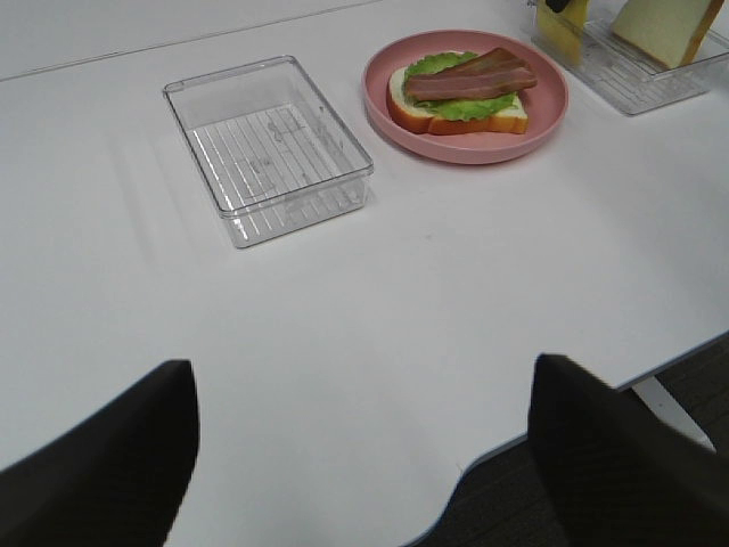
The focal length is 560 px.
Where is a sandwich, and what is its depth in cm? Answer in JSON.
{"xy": [451, 91], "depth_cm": 55.7}
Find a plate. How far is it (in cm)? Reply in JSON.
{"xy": [545, 101], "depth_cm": 58.6}
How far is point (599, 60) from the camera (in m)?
0.605
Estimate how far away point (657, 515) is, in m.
0.075
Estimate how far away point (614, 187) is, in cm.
52.6
